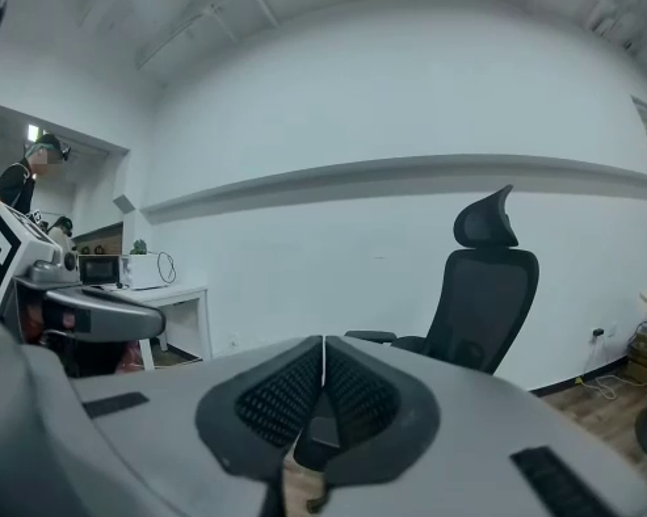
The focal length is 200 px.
Query: What is the true 3D distance from the surface at (319,312) to the surface at (302,134)? Give it in cm. Format: JSON
Result: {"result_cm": 102.2}
Query: Find the depth of the surface at (319,312). Give it in cm. Format: JSON
Result: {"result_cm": 114.0}
Query: When you look at this picture and think about how far things are from the camera, which would you say is nearer, the surface at (204,181) or the surface at (393,318)? Format: JSON
Result: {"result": "surface at (393,318)"}
Query: Is the surface at (390,219) nearer to the camera than the surface at (166,236), or the other way round? Format: JSON
Result: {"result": "surface at (390,219)"}
Query: How far is the surface at (302,134) from where the picture was taken? Give it in cm. Format: JSON
Result: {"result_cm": 97.0}
Query: How far away from the viewer does the surface at (166,188) sit? Give it in cm. Format: JSON
Result: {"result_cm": 135.6}
Query: distance the surface at (393,318) and the surface at (204,181)
Give it in cm. Format: JSON
Result: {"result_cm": 148.4}
